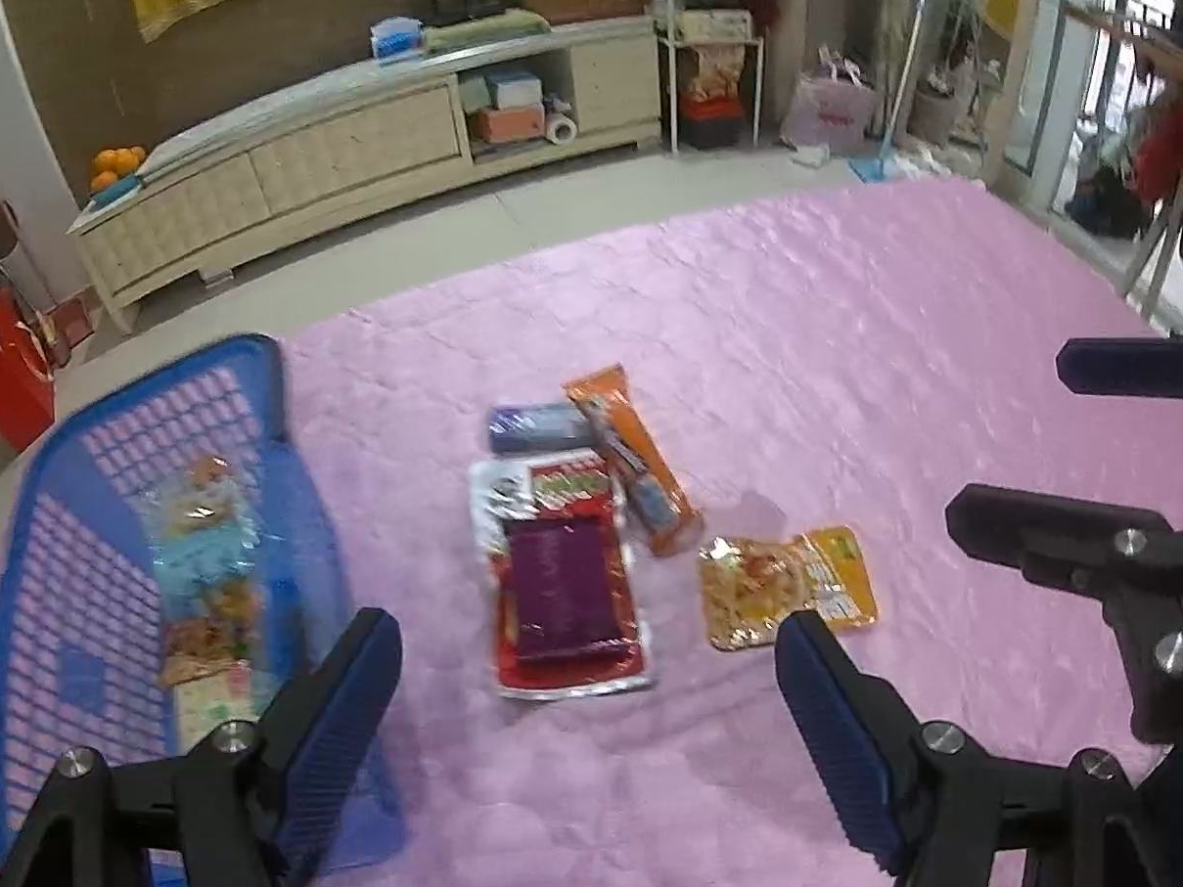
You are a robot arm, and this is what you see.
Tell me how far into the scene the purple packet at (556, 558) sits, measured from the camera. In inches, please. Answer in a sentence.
The depth at the purple packet at (556, 558) is 12.0in.
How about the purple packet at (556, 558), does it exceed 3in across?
No.
